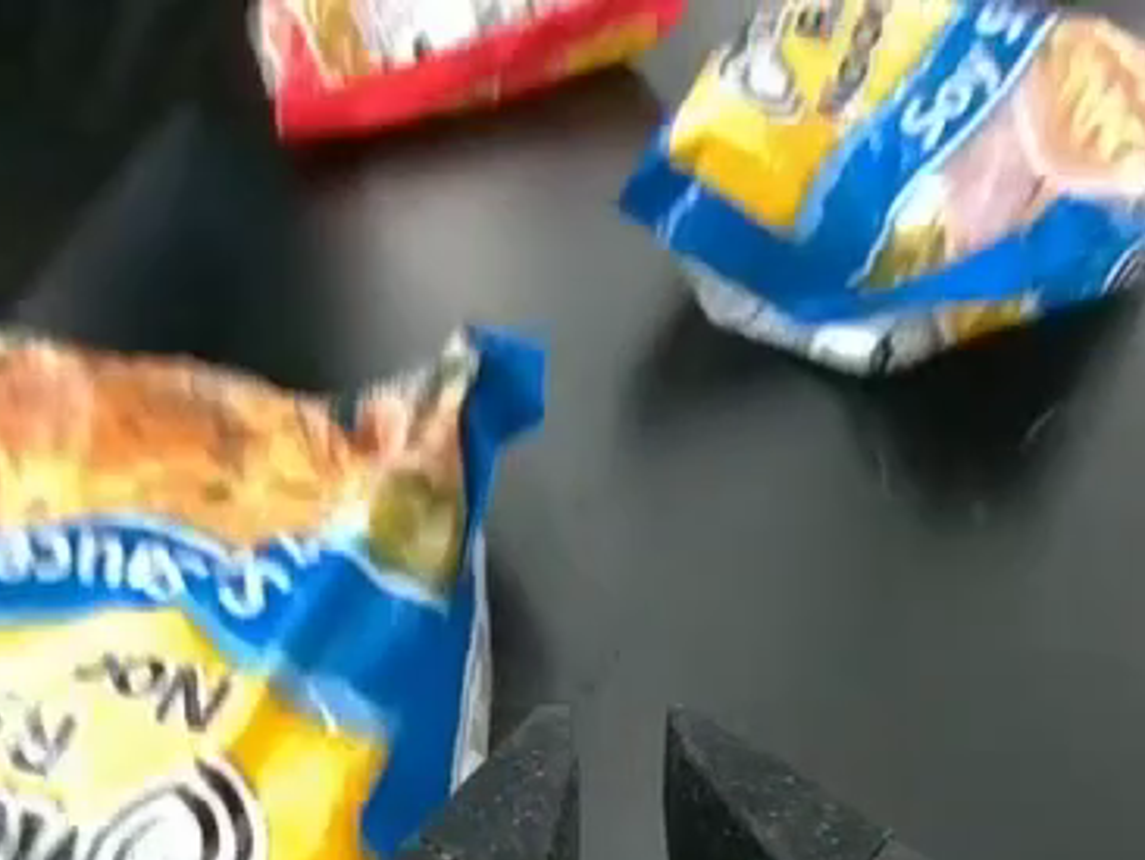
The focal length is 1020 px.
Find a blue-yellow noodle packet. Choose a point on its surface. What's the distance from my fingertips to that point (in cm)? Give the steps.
Where the fingertips would meet: at (622, 749), depth: about 11.0 cm
Blue-yellow noodle packet: at (927, 170), depth: about 20.7 cm
Ahead = object depth - fingertip depth = 20.7 - 11.0 = 9.7 cm
Right of the fingertips: about 7.2 cm
Down from the fingertips: about -10.2 cm
Distance = sqrt(ahead^2 + right^2 + down^2) = sqrt(9.7^2 + 7.2^2 + (-10.2)^2) = 15.8 cm
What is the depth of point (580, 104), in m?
0.29
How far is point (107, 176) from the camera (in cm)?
15.9
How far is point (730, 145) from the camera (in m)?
0.20
